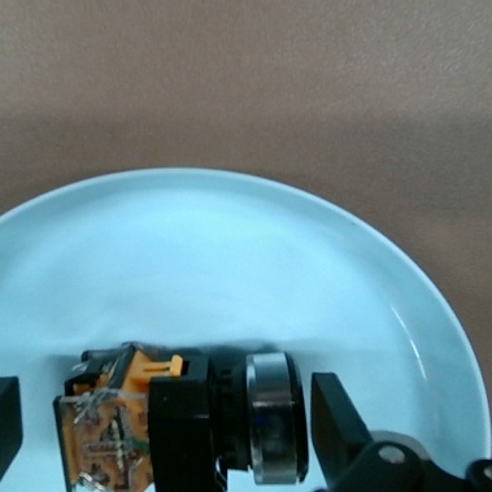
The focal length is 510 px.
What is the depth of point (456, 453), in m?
0.153
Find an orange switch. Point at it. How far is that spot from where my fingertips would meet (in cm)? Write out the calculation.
Where the fingertips would meet: pixel (168, 385), depth ≈ 16.4 cm
Orange switch: pixel (184, 435), depth ≈ 13.1 cm
Forward = object depth − fingertip depth = 13.1 − 16.4 = -3.3 cm
Right of the fingertips ≈ 0.6 cm
Down from the fingertips ≈ 0.1 cm
Straight-line distance = √(forward² + right² + down²) = √((-3.3)² + 0.6² + 0.1²) = 3.4 cm
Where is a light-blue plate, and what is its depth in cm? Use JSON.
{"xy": [170, 255], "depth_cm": 15.3}
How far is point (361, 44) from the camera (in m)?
0.143
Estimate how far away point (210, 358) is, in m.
0.158
